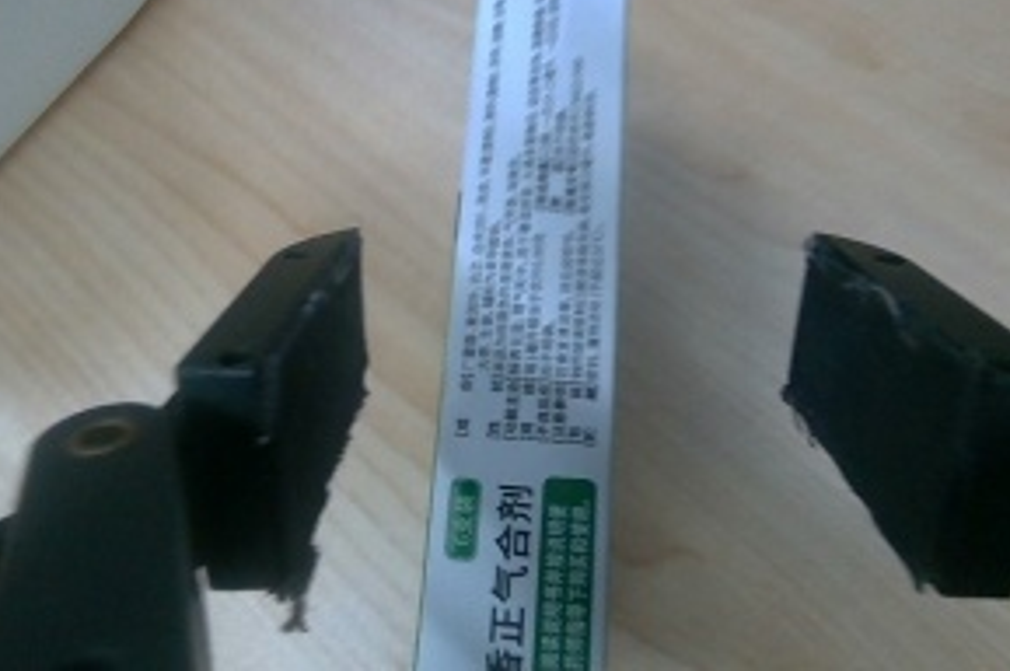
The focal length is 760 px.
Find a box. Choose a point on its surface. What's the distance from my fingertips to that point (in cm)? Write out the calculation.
Where the fingertips would meet: pixel (565, 295), depth ≈ 11.2 cm
Box: pixel (515, 609), depth ≈ 11.0 cm
Ahead = object depth - fingertip depth = 11.0 - 11.2 = -0.2 cm
Right of the fingertips ≈ -0.7 cm
Down from the fingertips ≈ 4.6 cm
Total distance = √(ahead² + right² + down²) = √((-0.2)² + (-0.7)² + 4.6²) = 4.7 cm
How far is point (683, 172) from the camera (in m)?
0.228
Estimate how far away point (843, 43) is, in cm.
24.0
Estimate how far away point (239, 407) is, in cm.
6.9
